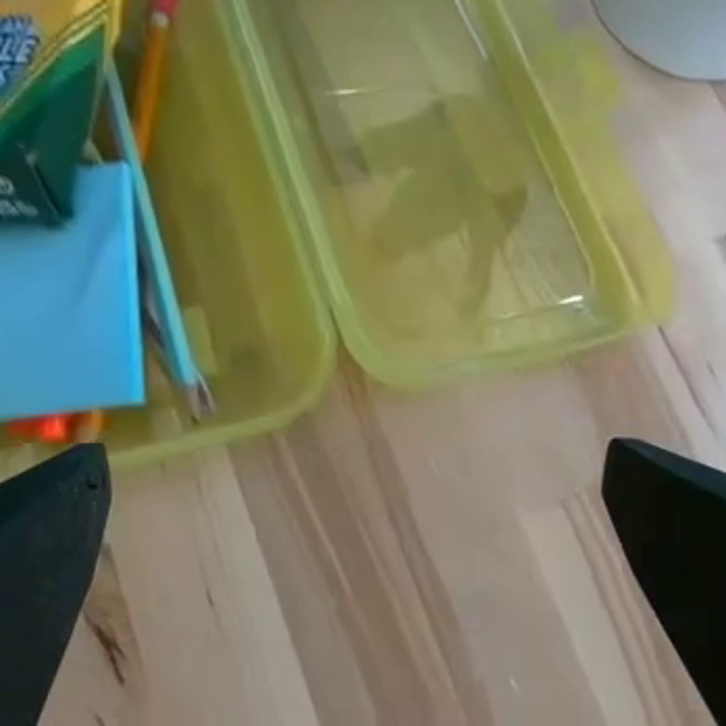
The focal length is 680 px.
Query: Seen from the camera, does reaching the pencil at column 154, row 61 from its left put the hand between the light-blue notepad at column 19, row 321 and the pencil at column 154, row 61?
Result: Yes.
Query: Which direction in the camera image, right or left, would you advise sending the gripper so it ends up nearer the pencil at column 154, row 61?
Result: Left.
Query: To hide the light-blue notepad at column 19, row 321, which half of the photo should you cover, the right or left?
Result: Left.
